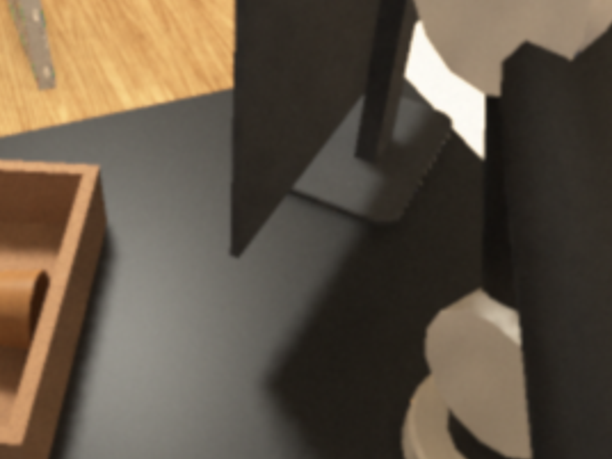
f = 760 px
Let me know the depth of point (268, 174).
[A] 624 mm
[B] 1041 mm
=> A
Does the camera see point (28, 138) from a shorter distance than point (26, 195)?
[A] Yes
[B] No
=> B
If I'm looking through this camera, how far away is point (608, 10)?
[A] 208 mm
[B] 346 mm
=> B
